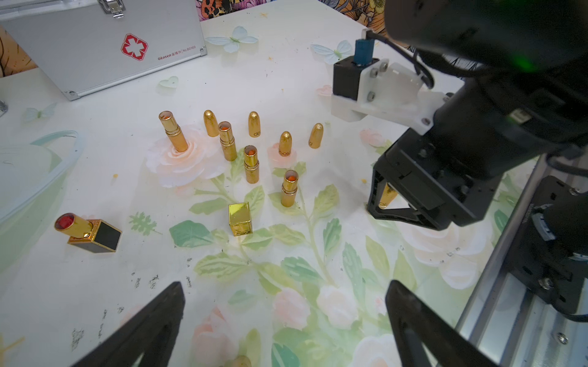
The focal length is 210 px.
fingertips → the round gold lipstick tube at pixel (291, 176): 0.15 m
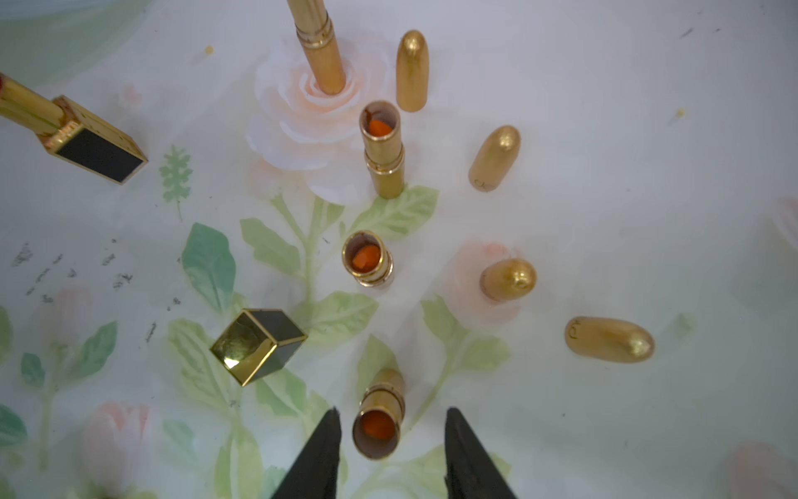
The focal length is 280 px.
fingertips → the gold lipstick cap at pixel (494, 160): 0.12 m
